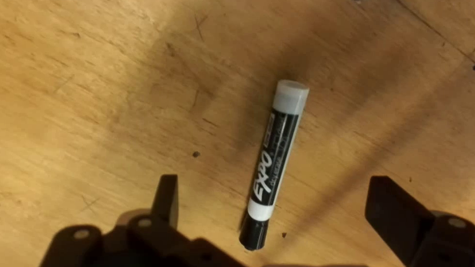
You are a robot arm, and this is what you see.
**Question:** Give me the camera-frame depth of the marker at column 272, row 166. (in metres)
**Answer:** about 0.210 metres

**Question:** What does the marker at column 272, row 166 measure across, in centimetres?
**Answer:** about 1.8 centimetres

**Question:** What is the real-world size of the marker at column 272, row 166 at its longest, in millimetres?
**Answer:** about 113 millimetres

